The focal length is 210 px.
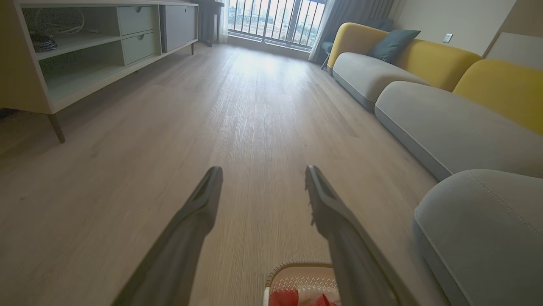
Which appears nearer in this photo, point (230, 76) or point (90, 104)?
point (90, 104)

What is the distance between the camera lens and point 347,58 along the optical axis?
2315 millimetres

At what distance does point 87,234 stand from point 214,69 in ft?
5.855

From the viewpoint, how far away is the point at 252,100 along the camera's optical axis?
1565 mm

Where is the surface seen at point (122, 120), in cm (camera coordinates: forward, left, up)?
(104.1, 74.5, 14.1)

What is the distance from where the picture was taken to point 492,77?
131.5 cm

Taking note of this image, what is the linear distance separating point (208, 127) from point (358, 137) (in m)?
0.948

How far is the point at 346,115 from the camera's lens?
1.661 m

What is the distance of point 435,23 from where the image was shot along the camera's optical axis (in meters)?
2.195

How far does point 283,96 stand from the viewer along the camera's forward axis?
1761 millimetres

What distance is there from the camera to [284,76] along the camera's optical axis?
90.83 inches

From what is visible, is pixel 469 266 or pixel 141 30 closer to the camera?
pixel 469 266

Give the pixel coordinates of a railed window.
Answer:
[275,18]

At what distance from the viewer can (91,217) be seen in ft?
1.977

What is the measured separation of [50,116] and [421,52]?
2690mm

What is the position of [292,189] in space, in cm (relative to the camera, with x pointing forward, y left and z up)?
(85.3, -9.7, -17.3)

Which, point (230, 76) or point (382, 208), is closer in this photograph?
point (382, 208)

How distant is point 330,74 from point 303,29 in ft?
3.870
